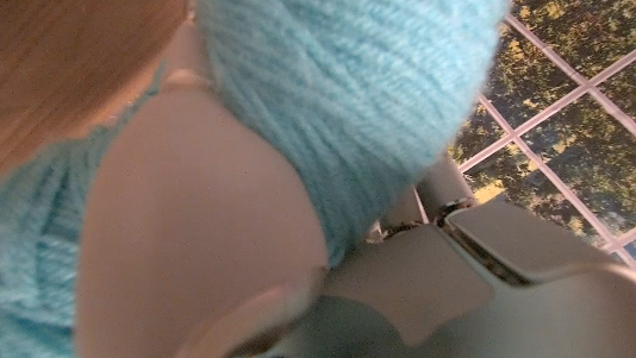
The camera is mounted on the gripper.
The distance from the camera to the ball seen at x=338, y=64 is 2.7 in.
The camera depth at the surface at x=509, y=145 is 18.3 in.
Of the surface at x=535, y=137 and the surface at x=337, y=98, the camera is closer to the surface at x=337, y=98.
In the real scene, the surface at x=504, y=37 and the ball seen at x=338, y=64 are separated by 23.2 in, point to point.
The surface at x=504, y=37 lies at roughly 19.7 in from the camera.
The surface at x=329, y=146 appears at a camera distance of 2.8 in.
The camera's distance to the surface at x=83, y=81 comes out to 11.0 in.
